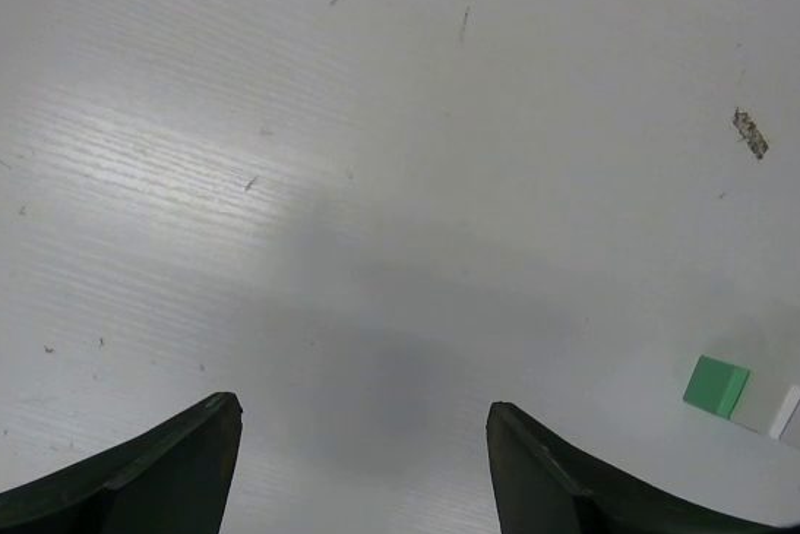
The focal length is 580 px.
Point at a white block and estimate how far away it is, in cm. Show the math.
Location: (765, 407)
Edges: (754, 431), (779, 378)
Size in pixels = √((779 − 754)² + (431 − 378)²) = 59 px
Actual size ≈ 3.0 cm
Depth = focal length × actual size / size in pixels = 580 × 3.0 / 59 = 29.5 cm
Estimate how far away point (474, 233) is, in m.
0.31
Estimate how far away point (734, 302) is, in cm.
33.9
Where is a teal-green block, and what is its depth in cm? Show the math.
Location: (715, 385)
Edges: (692, 376), (739, 395)
Size in pixels = √((739 − 692)² + (395 − 376)²) = 51 px
Actual size ≈ 2.9 cm
Depth = focal length × actual size / size in pixels = 580 × 2.9 / 51 = 33.0 cm
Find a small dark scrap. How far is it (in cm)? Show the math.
Location: (742, 122)
Edges: (736, 110), (764, 155)
Size in pixels = √((764 − 736)² + (155 − 110)²) = 53 px
Actual size ≈ 3.1 cm
Depth = focal length × actual size / size in pixels = 580 × 3.1 / 53 = 33.9 cm
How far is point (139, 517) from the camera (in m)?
0.09
